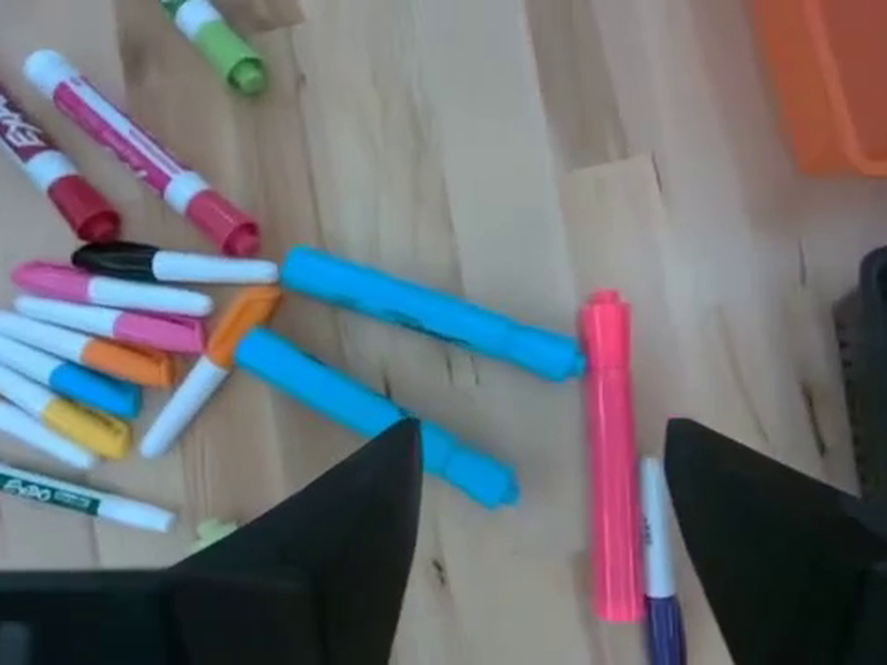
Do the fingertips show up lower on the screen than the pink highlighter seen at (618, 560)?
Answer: No.
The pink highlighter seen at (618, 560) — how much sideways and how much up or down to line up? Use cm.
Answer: 3.7 centimetres right and 9.8 centimetres down.
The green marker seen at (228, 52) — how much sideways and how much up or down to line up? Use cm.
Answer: 11.3 centimetres left and 7.7 centimetres up.
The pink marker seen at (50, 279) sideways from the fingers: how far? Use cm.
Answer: 19.1 centimetres left.
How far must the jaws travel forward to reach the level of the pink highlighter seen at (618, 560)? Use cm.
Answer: ~8.0 centimetres.
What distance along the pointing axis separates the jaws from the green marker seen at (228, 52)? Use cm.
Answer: ~16.4 centimetres.
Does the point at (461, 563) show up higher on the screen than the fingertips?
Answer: No.
